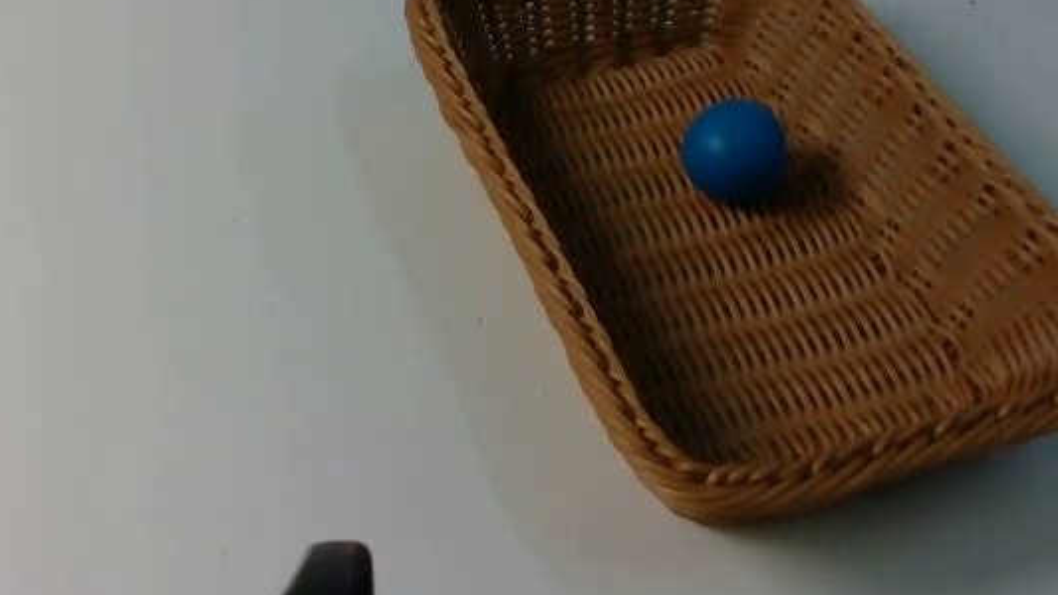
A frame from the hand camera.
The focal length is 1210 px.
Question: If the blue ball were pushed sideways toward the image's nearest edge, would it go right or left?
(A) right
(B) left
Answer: (A) right

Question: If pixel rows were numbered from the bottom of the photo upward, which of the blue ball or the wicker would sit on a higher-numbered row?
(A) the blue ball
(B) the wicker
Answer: (A) the blue ball

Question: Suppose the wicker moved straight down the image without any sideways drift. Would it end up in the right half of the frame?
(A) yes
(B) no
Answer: (A) yes

